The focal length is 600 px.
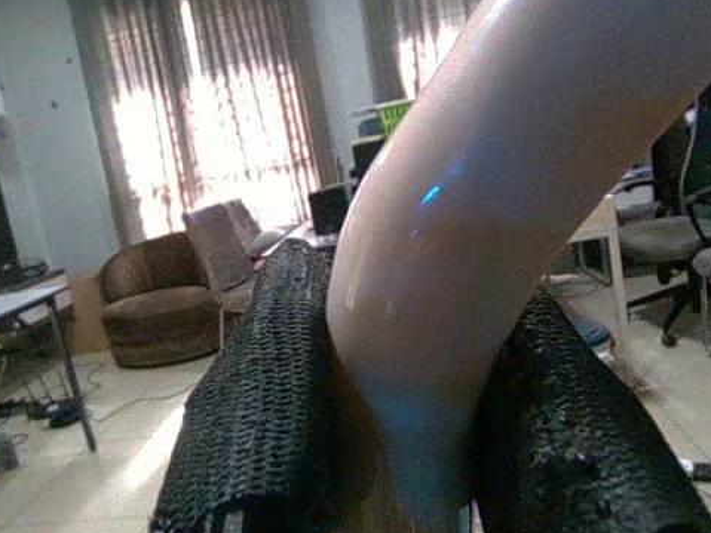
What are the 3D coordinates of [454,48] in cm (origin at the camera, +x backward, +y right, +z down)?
(-6.4, 1.1, -2.3)

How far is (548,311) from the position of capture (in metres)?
0.078

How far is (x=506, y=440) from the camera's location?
0.062 meters

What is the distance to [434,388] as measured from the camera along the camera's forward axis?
66 millimetres

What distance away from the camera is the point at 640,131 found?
6.2 centimetres

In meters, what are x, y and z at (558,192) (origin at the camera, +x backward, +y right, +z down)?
(-0.061, 0.020, -0.007)

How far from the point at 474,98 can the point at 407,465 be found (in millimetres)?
40

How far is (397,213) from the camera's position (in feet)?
0.204

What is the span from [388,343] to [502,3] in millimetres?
36

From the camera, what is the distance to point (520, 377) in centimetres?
6.3

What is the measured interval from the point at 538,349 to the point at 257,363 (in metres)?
0.029

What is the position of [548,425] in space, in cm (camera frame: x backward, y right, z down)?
(-5.7, 1.8, 1.5)

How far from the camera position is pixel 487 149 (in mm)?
59

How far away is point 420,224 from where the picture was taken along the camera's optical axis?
2.41 inches

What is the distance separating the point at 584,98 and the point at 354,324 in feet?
0.107

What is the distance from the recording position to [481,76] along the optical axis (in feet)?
0.194

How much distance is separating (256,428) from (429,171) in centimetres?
2.9

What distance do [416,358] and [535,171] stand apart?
0.074 ft
